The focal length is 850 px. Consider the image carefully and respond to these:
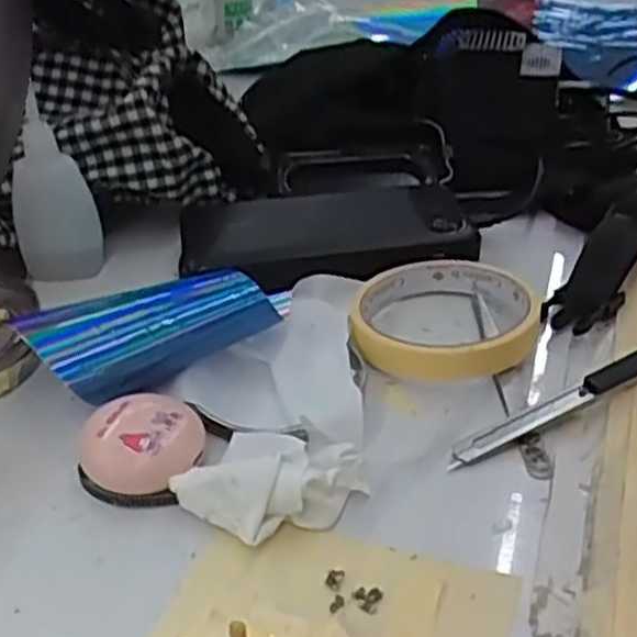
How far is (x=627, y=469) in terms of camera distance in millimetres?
334

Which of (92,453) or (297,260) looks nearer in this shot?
(92,453)

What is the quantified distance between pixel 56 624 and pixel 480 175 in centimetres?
38.3

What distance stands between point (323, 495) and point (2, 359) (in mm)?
169

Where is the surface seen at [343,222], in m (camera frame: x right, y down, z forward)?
(0.013, -0.053, 0.475)

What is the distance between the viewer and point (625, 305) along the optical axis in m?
0.425

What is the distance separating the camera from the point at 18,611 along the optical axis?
0.286m

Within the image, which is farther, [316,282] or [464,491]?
[316,282]

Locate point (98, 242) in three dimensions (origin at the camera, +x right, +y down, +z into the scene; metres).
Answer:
(-0.121, -0.042, 0.470)

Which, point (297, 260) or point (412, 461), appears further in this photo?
point (297, 260)

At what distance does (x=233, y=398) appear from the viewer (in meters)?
0.380

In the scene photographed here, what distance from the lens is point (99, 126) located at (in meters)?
0.458

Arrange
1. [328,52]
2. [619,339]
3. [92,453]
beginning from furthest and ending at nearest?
[328,52] > [619,339] > [92,453]

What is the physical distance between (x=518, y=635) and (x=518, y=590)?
1.9cm

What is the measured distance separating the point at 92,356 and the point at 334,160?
0.845 feet

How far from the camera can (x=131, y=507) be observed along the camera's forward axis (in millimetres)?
324

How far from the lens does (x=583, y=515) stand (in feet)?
1.046

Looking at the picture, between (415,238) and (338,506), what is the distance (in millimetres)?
178

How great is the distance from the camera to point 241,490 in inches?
12.19

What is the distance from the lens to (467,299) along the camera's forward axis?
44.2 cm

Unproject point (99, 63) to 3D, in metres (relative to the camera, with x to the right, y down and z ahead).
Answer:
(-0.128, -0.148, 0.506)

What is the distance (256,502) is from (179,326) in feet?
0.281

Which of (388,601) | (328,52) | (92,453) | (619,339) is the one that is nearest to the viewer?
(388,601)
